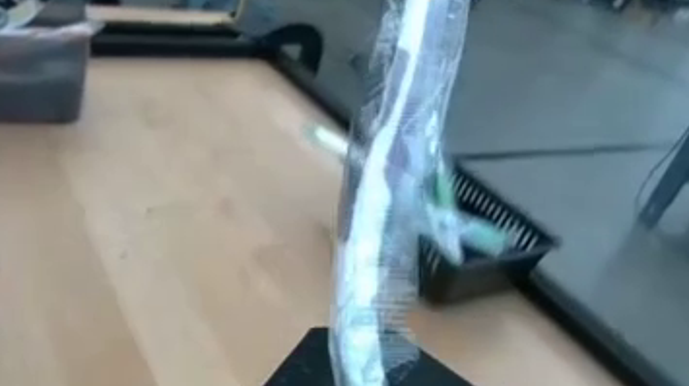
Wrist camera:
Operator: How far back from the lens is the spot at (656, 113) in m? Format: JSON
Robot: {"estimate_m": 4.19}
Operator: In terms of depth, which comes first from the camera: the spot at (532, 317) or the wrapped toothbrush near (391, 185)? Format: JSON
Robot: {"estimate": "wrapped toothbrush near (391, 185)"}
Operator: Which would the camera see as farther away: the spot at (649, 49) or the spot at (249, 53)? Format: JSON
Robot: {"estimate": "spot at (649, 49)"}
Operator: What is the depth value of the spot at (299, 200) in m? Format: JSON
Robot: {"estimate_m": 0.55}
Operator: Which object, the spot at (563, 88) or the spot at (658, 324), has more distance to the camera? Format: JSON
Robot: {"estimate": "spot at (563, 88)"}
